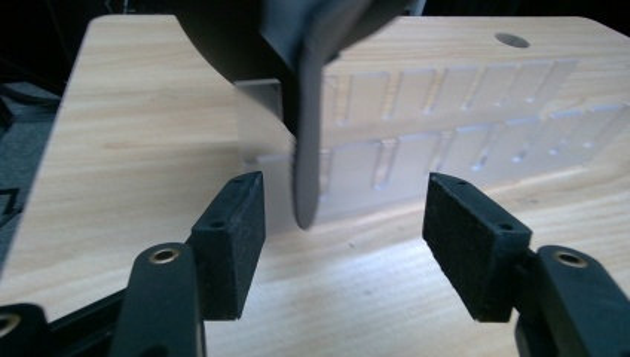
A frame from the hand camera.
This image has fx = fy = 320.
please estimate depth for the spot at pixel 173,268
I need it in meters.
About 0.066 meters.
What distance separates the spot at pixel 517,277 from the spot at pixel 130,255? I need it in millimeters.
About 235 millimeters.
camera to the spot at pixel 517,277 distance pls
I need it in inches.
About 2.9 inches.
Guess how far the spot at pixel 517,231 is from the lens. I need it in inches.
About 2.9 inches.
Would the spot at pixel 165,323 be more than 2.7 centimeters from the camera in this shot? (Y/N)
Y.
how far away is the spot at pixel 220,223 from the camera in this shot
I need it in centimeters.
About 7.8 centimeters.
